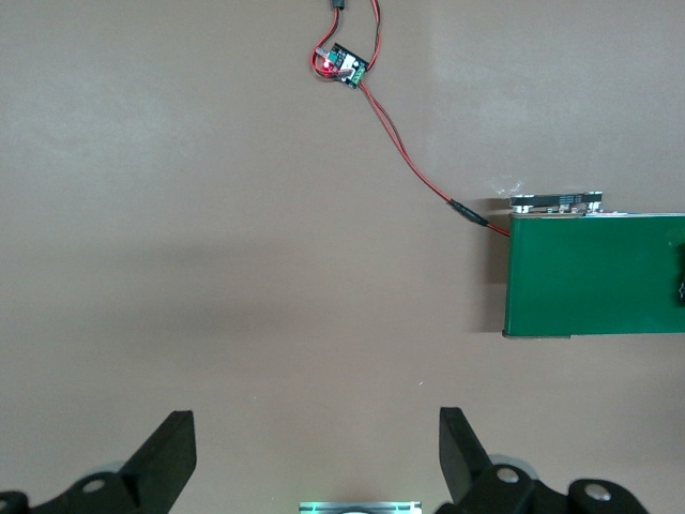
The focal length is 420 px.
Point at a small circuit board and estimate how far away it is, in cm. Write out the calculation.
Pixel: (340, 59)
Edge pixels: (327, 55), (362, 76)
Size in pixels = √((362 − 327)² + (76 − 55)²) = 41 px
True size ≈ 5.0 cm
Distance = focal length × true size / size in pixels = 420 × 5.0 / 41 = 51.2 cm
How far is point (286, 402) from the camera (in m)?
0.625
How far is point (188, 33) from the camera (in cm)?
51.0
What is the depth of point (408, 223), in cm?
56.0
